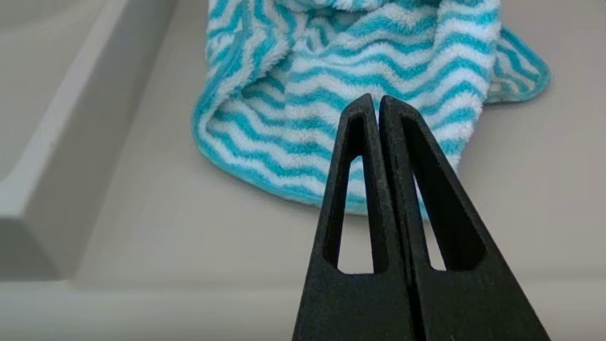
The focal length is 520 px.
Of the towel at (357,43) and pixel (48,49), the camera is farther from pixel (48,49).
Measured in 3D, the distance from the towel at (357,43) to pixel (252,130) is 9 cm.
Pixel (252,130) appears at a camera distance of 32 cm.
